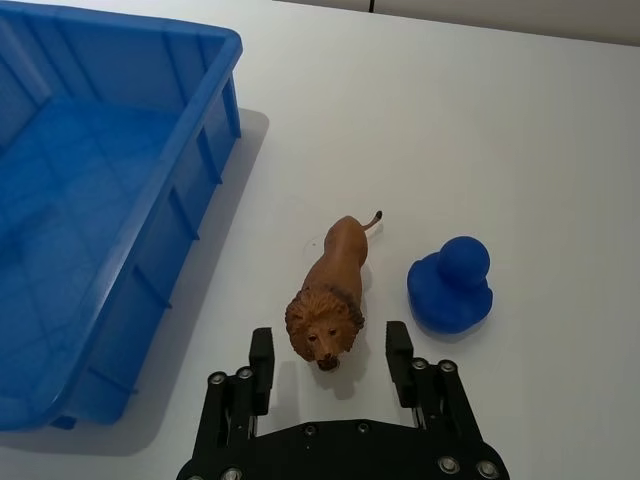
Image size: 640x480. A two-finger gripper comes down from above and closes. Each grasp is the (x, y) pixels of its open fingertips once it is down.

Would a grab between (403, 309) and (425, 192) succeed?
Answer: No

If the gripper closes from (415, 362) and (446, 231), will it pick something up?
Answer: Yes

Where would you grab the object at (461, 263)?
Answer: [[392, 260], [501, 333]]

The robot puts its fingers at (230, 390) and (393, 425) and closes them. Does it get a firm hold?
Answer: No

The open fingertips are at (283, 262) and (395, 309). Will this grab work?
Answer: Yes

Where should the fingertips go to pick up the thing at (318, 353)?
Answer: [[288, 276], [382, 308]]

